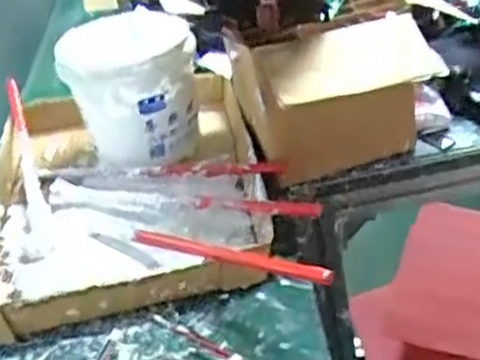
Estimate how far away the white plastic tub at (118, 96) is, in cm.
67.3
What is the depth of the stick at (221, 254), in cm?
50.8
